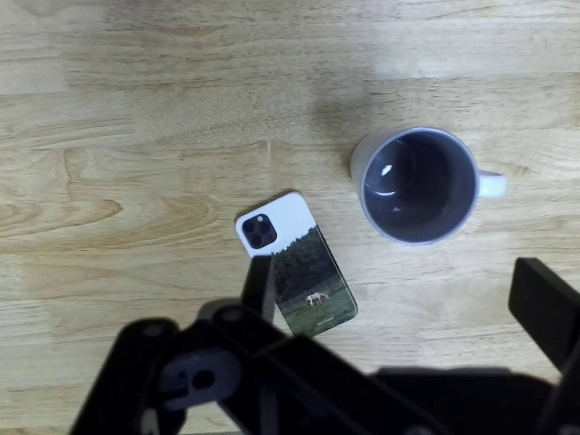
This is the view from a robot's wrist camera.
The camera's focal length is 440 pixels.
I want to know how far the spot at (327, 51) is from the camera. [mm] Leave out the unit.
405
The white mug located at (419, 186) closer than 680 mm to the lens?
yes
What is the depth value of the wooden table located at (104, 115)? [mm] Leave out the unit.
424
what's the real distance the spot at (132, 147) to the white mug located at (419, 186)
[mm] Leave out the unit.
276
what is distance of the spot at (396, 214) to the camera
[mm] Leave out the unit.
384
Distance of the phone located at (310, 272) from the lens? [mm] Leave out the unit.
448
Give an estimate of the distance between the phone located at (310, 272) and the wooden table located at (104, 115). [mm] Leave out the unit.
246
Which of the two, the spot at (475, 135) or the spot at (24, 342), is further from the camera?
spot at (24, 342)
